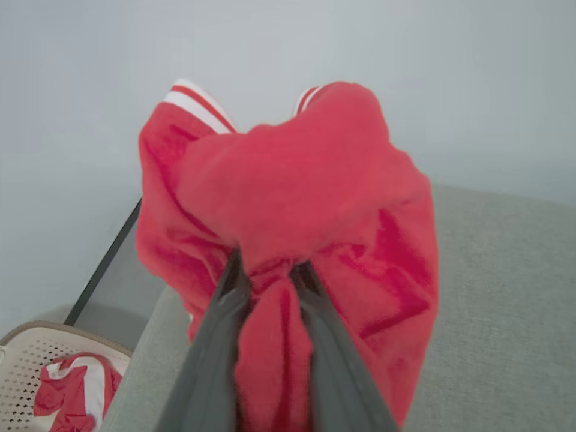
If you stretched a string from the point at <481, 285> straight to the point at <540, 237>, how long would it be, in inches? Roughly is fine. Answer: ~4 in
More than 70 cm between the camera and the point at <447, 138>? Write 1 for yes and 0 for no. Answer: 0
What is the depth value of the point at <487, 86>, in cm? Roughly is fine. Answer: ~34 cm
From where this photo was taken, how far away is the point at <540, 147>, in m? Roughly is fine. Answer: ~0.38 m
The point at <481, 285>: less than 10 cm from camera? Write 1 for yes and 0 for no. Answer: 0
